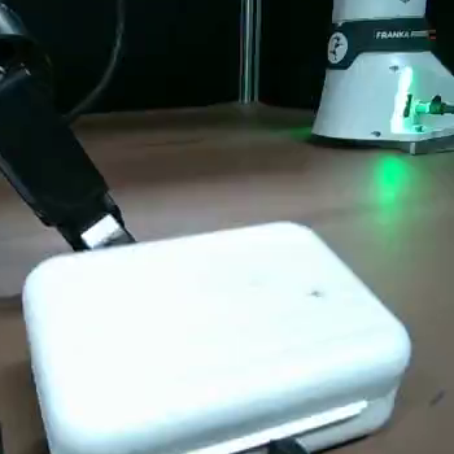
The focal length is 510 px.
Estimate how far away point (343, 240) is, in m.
0.331
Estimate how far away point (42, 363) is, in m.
0.138
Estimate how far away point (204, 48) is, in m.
1.242
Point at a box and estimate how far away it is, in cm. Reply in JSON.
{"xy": [212, 346], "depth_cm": 13.9}
